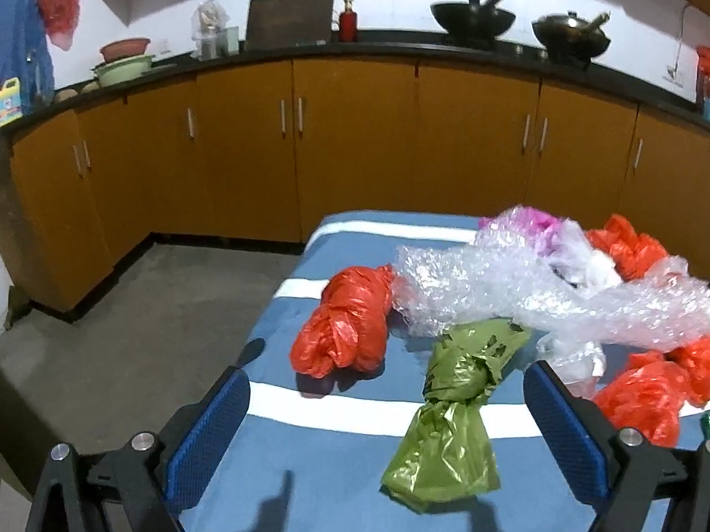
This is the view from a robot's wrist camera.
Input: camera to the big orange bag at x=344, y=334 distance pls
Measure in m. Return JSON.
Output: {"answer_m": 0.219}
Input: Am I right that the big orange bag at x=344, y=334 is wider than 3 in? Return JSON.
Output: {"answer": false}
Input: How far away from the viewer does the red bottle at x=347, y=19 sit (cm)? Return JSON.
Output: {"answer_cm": 117.4}
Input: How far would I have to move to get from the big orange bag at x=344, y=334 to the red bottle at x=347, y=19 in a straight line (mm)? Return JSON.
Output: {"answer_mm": 1471}
